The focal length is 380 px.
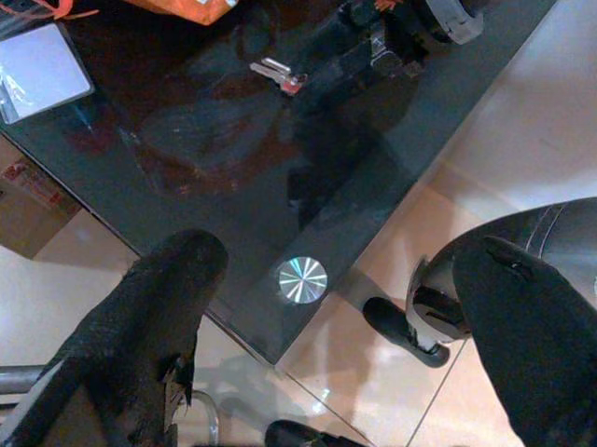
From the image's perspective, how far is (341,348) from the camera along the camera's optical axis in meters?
0.705

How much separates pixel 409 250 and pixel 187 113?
23.73 inches

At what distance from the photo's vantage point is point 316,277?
231mm

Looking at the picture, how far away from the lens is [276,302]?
0.738 feet

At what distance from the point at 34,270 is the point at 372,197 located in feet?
2.419

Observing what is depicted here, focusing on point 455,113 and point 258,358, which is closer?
point 258,358

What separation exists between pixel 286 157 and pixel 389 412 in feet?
1.935

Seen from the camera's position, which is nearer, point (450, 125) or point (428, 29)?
point (428, 29)

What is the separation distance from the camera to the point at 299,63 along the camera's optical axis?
0.853ft

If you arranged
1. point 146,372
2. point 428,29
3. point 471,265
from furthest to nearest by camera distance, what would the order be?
point 428,29 → point 471,265 → point 146,372

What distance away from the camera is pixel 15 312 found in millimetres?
699

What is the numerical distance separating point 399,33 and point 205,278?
177 mm

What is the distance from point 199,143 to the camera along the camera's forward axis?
0.255 metres

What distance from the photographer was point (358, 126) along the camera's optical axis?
10.29 inches

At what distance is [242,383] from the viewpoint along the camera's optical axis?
68.1cm

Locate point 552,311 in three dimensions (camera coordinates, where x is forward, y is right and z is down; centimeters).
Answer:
(6.8, 4.6, 1.6)

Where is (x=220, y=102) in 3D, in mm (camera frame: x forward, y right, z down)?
(264, -55, -85)

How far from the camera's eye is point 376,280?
2.450 ft

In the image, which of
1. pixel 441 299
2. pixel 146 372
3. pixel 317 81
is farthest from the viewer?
pixel 441 299

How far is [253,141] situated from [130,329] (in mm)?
208

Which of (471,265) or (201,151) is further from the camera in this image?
(201,151)

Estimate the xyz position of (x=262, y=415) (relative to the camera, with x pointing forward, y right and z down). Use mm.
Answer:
(667, -65, 339)

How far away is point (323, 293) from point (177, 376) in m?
0.158
